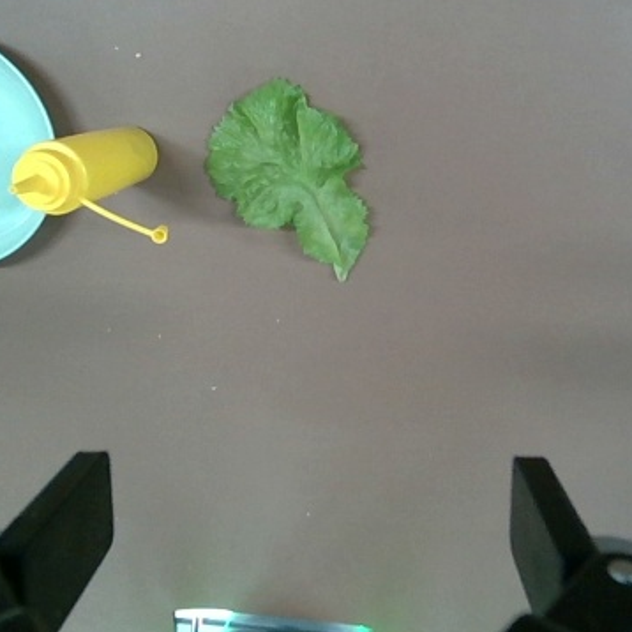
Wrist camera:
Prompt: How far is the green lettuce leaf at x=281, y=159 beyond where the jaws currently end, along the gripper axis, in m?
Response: The green lettuce leaf at x=281, y=159: 0.400 m.

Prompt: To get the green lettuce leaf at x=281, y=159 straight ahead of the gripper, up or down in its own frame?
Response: In the gripper's own frame, the vertical direction toward the green lettuce leaf at x=281, y=159 is up.

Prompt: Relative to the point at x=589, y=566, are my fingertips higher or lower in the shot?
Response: The fingertips are higher in the shot.

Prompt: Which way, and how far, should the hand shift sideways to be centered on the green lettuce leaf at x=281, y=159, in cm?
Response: 5.1 cm left.

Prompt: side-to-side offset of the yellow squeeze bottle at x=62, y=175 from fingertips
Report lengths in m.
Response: 0.174 m left to line up with the yellow squeeze bottle at x=62, y=175.

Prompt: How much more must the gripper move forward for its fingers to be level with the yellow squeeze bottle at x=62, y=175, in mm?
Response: 270 mm forward.

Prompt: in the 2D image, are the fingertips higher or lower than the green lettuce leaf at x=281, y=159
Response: In the 2D image, the fingertips appear lower than the green lettuce leaf at x=281, y=159.

